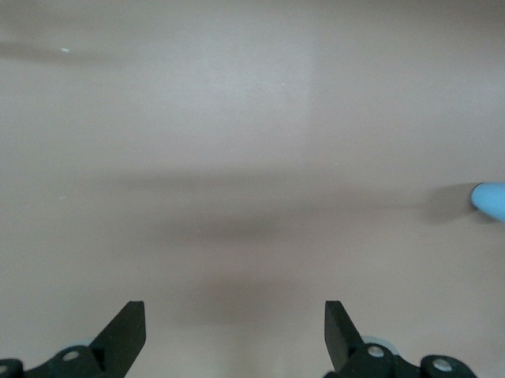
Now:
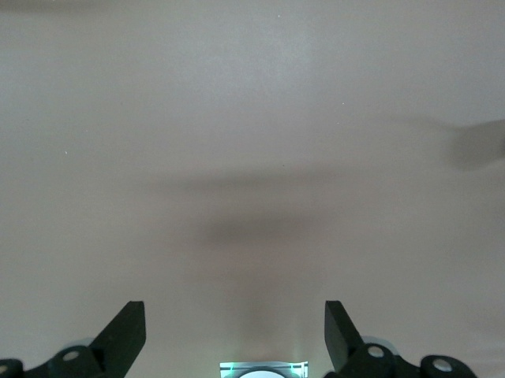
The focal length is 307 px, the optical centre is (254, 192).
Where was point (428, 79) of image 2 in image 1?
[407, 146]
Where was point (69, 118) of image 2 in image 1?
[69, 165]
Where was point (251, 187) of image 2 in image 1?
[247, 236]
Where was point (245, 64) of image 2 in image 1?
[249, 124]
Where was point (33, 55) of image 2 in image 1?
[37, 102]
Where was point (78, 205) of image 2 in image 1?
[70, 250]
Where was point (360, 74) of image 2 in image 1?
[351, 139]
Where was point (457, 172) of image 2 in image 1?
[428, 225]
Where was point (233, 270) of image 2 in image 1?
[225, 314]
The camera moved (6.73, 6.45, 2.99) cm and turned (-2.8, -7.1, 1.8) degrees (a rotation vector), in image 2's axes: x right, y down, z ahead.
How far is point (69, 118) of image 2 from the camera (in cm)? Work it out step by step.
In image 1: (69, 165)
Lens distortion: small
Without the rotation = (69, 165) rotated by (2.8, 7.1, -1.8) degrees = (116, 157)
Shift in x = 116 - 69 = 47 px
Pixels from centre = 116 - 254 = -138 px
Depth = (focal length * move right - pixels from centre * move ahead) / shift = (307 * 6.73 - (-138) * 2.99) / 47 = (2066.11 - (-412.62)) / 47 = 2478.73 / 47 = 52.7 cm
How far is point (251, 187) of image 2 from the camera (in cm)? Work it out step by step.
In image 1: (247, 236)
Lens distortion: small
Without the rotation = (247, 236) rotated by (2.8, 7.1, -1.8) degrees = (286, 221)
Shift in x = 286 - 251 = 35 px
Pixels from centre = 286 - 254 = 32 px
Depth = (focal length * move right - pixels from centre * move ahead) / shift = (307 * 6.73 - 32 * 2.99) / 35 = (2066.11 - 95.68) / 35 = 1970.43 / 35 = 56.3 cm
